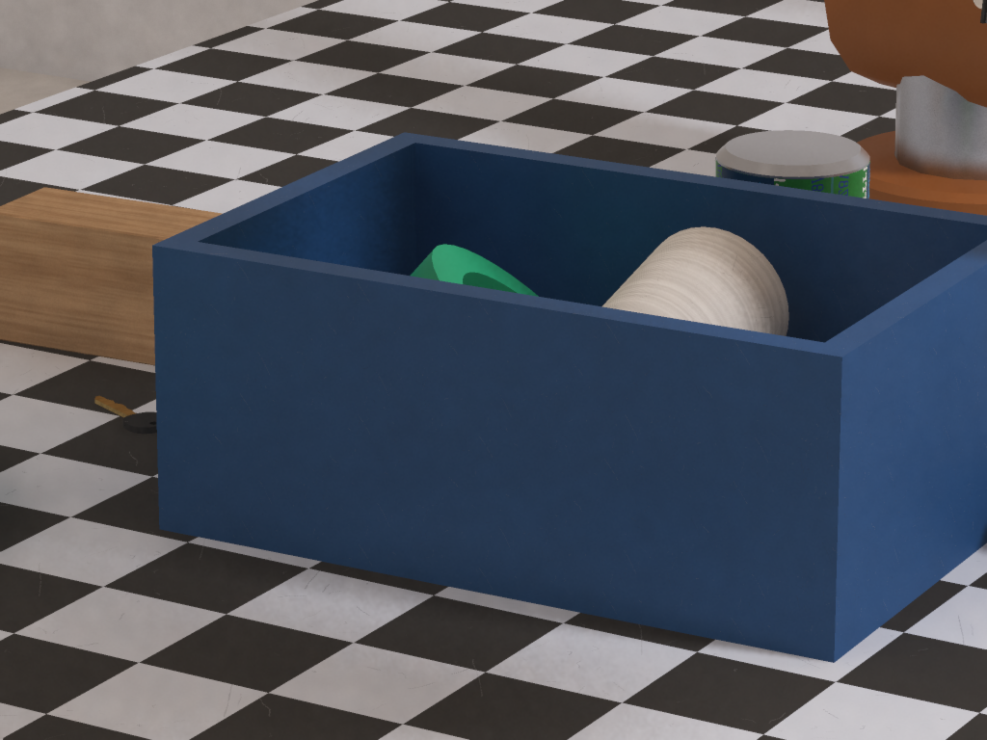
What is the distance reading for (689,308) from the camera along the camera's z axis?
1.714 metres

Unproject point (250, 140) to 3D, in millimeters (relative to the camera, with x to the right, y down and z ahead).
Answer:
(-132, -124, 2326)

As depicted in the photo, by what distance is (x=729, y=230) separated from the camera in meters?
1.794

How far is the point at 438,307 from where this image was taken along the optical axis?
1.650 meters

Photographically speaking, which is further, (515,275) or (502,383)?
(515,275)

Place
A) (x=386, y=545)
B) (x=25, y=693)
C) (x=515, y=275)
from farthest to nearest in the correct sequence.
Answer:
(x=515, y=275) → (x=386, y=545) → (x=25, y=693)

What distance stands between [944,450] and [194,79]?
0.876m

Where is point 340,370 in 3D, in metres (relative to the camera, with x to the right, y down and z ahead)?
(-0.060, 0.000, 1.680)

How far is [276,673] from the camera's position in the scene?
5.240ft

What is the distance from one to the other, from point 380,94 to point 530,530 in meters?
0.797

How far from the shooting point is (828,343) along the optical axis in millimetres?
1586

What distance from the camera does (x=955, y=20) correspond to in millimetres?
2075

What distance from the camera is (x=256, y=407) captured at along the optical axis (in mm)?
1704

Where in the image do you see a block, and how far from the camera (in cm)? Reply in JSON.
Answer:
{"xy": [84, 271], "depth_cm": 195.2}

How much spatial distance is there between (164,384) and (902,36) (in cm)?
53.5

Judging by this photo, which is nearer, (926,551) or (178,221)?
(926,551)

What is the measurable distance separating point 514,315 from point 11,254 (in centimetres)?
40.7

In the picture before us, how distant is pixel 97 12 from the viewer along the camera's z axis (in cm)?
519.1
